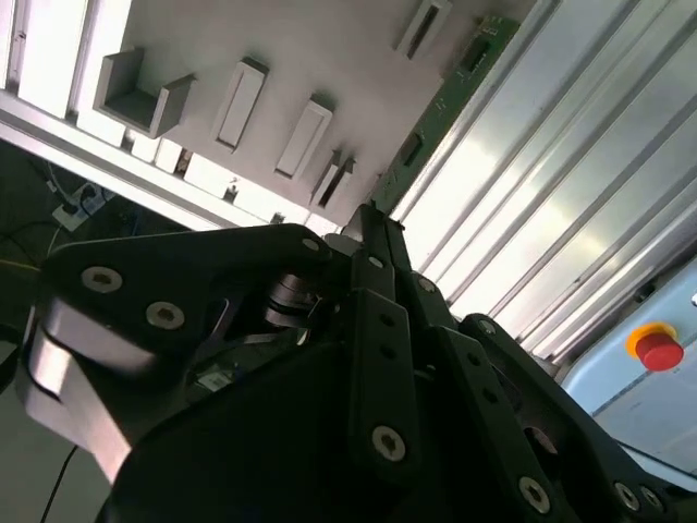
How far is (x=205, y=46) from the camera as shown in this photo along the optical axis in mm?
264

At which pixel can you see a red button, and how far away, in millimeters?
(660,348), 318 millimeters

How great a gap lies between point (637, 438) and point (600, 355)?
12.4cm

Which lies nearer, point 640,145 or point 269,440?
point 269,440

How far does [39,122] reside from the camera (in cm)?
30.2

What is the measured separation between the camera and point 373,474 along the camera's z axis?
0.059m

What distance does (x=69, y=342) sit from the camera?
0.232 ft

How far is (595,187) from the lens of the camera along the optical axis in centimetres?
30.9

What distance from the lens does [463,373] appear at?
88 mm

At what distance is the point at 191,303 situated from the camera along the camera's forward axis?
79 mm

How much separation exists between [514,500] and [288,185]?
10.65 inches

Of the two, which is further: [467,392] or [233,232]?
[233,232]

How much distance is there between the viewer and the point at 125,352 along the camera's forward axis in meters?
0.068

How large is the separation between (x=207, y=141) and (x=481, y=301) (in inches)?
9.90

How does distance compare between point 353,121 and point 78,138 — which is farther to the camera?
point 78,138

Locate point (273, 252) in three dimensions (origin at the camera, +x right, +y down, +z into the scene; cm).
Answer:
(-1.8, -0.1, 10.6)

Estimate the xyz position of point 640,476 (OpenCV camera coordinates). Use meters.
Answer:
(0.062, 0.046, 0.089)

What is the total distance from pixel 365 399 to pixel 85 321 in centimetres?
4.6
